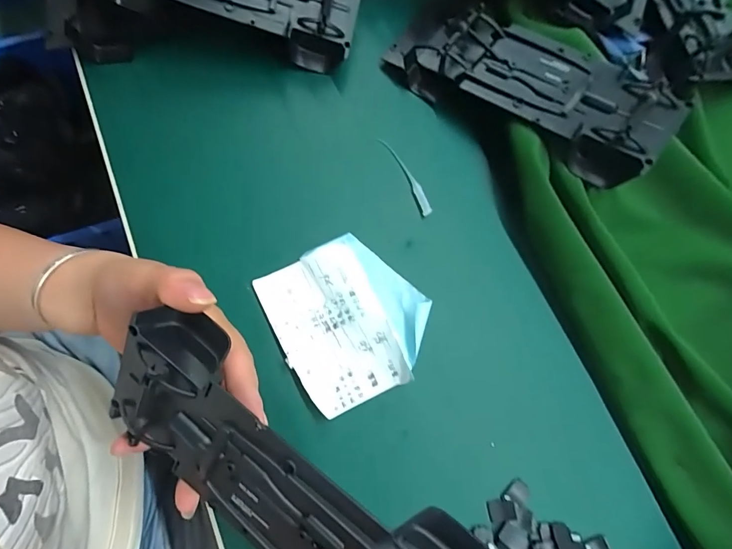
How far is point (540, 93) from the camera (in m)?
0.249
